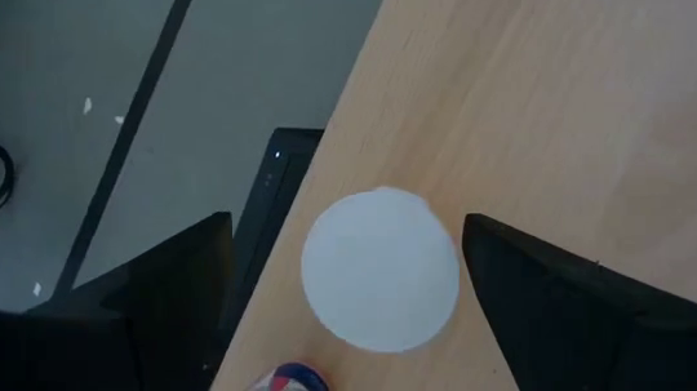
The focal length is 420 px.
[request] gripper aperture needed for the white cap at (381,269) in cm?
[reply] 4.3 centimeters
